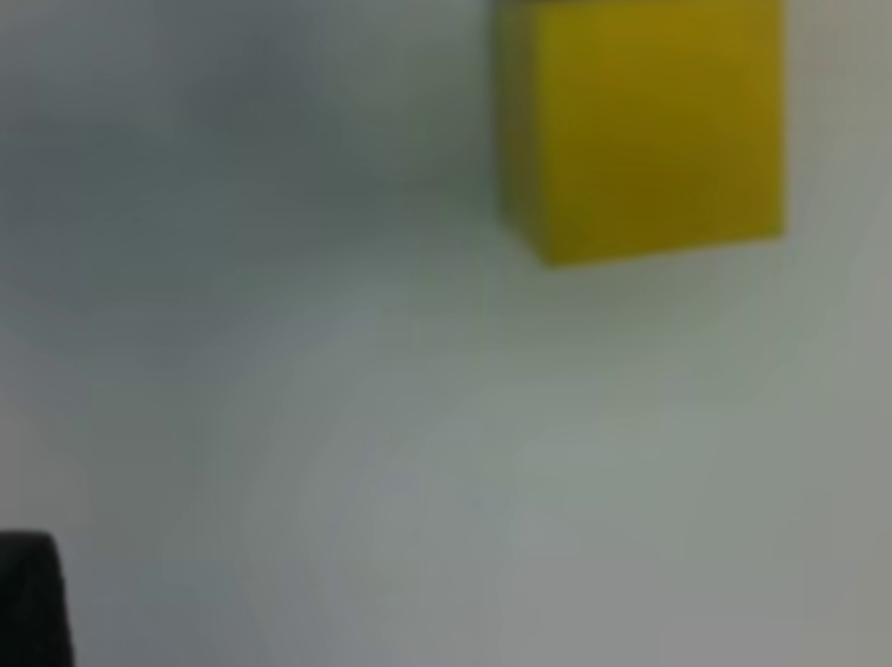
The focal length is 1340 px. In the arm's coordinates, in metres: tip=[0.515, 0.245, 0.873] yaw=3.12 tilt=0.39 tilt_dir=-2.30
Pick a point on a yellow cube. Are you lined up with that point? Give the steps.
Yellow cube: at (646, 121)
Going straight down, the gripper lands at: (384, 361)
Offset right in the picture ≈ 0.033 m
Offset up in the picture ≈ 0.041 m
Picture right, in the arm's axes = (cos(yaw), sin(yaw)) = (cos(3.12), sin(3.12)) = (-1.000, 0.022)
Picture up, in the arm's axes = (-sin(yaw), cos(yaw)) = (-0.022, -1.000)
Move = offset right × picture right + offset up × picture up = 0.033 × (-1.000, 0.022) + 0.041 × (-0.022, -1.000) = (-0.034, -0.040) m
Target = tip + move = (0.515, 0.245) + (-0.034, -0.040) = (0.481, 0.205) m
Length of the move = √((-0.034)² + (-0.040)²) = 0.052 m
Lined up (within 0.02 m)? 0.052 ≥ 0.02, so no
